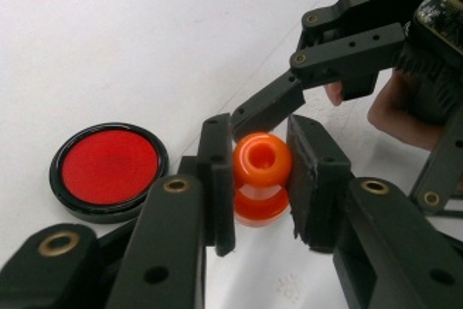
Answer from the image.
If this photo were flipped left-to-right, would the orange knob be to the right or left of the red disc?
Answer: left
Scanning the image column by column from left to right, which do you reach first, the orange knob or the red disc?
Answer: the red disc
